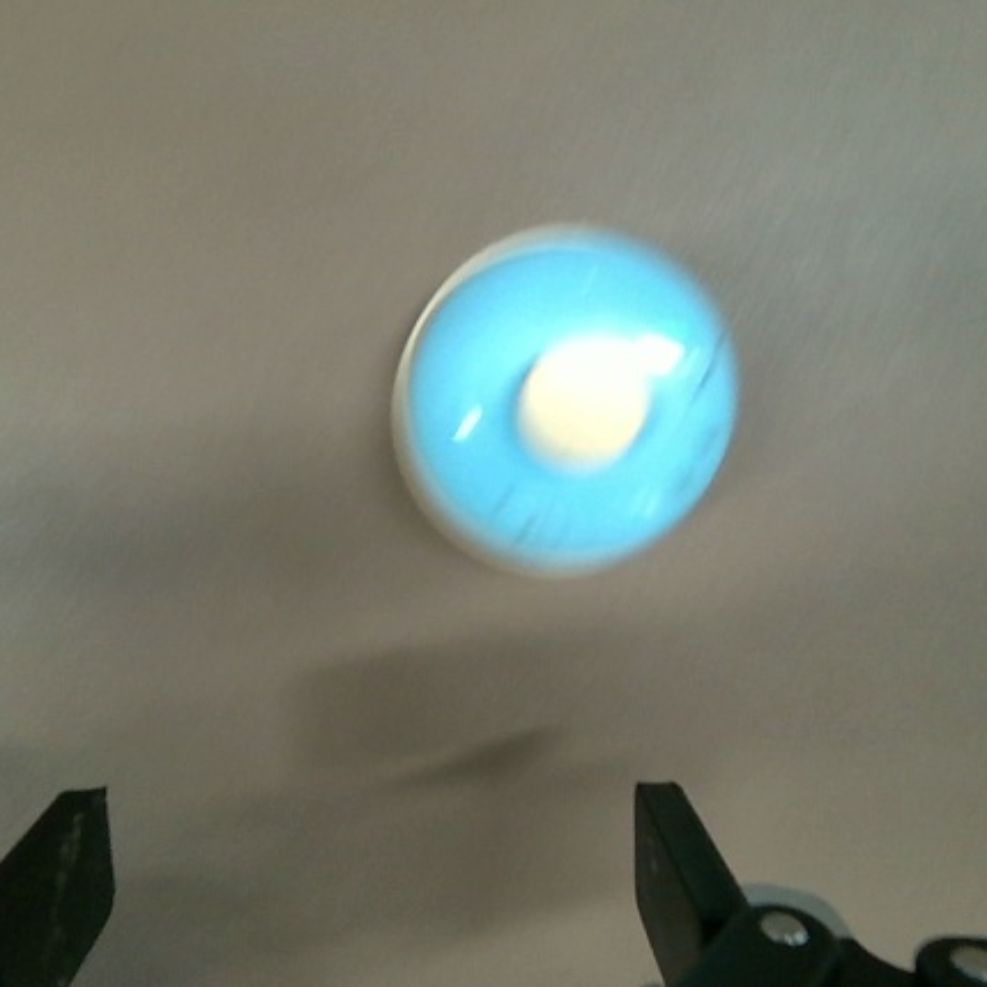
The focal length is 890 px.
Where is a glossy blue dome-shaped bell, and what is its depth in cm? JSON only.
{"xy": [567, 387], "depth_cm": 14.3}
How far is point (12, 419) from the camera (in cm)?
18.5
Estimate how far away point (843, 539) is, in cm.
18.1
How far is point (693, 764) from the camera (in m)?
0.186
